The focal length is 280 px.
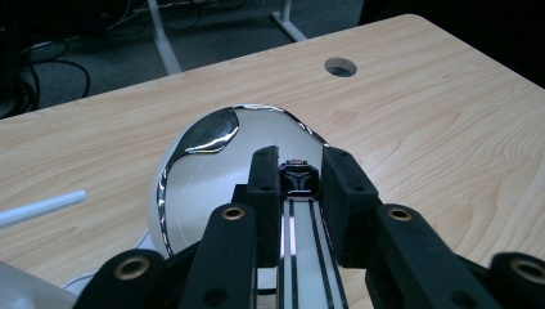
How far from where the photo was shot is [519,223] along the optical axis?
0.908ft

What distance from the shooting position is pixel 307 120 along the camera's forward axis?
34.8 centimetres

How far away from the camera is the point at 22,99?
1.25 meters

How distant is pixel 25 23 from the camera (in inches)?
55.59

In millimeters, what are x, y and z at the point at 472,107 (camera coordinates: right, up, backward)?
(275, 65, -381)

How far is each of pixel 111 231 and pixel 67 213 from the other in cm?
4.8

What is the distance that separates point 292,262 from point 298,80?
346mm

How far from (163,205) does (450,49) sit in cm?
52.3

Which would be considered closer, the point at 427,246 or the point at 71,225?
the point at 427,246

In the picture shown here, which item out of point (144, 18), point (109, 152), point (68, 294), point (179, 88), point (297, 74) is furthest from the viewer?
point (144, 18)

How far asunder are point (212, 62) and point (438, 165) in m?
1.37

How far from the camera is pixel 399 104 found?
0.38 metres

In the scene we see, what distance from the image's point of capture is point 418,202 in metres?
0.28

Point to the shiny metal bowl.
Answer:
[211, 168]

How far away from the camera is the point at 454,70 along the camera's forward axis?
1.424 ft

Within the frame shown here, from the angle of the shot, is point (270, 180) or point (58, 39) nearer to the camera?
point (270, 180)

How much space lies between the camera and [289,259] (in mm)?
79

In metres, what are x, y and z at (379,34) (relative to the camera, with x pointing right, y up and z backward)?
(0.188, 0.211, -0.487)
